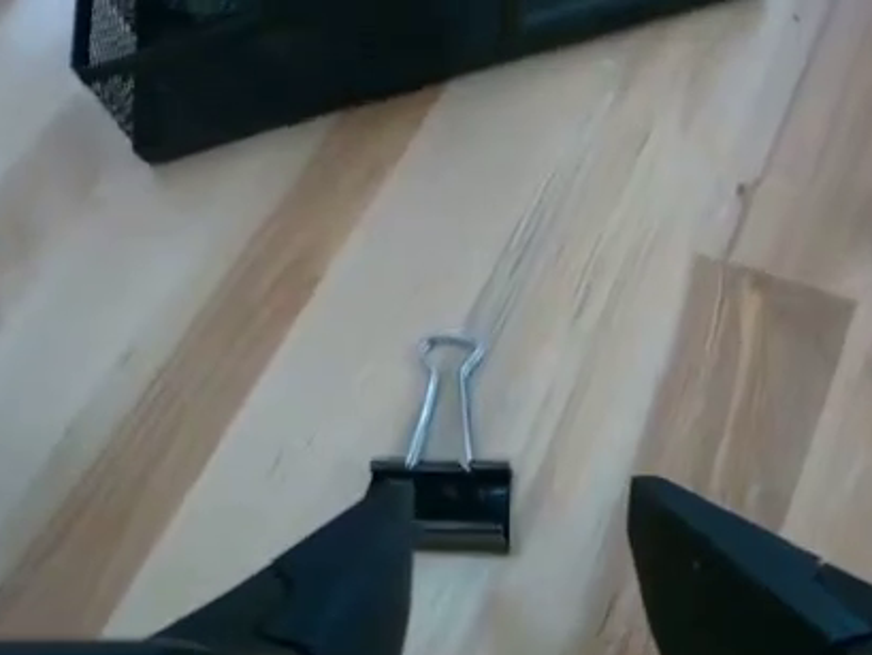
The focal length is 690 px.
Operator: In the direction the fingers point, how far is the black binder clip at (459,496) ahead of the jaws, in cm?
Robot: 4.5
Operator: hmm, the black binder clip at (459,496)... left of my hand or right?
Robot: left
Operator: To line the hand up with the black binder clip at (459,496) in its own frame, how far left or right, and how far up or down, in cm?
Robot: 1.1 left, 2.2 down
